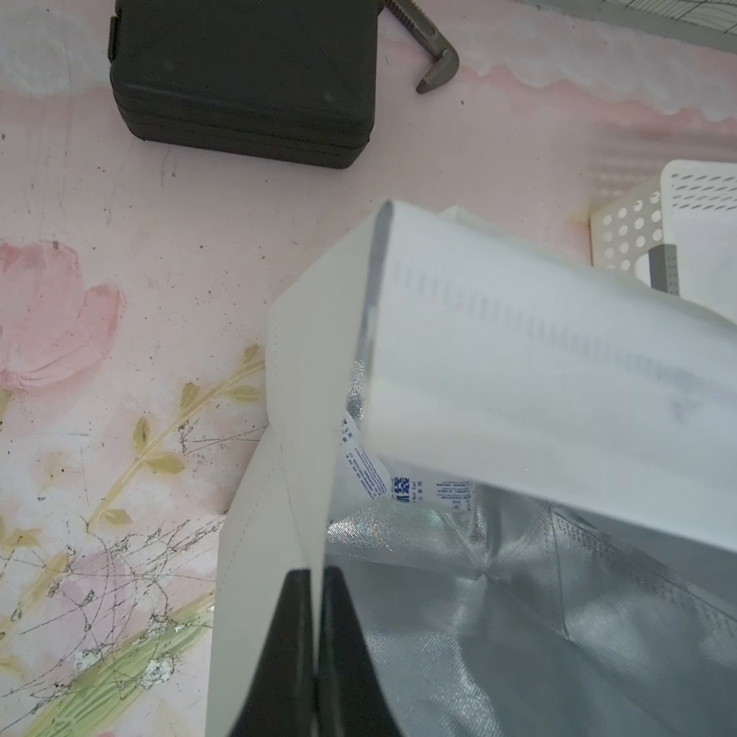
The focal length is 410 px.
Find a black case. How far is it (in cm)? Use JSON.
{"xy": [252, 78], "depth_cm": 28.8}
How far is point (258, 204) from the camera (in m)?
0.349
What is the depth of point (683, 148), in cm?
43.8
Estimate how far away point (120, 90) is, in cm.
27.8
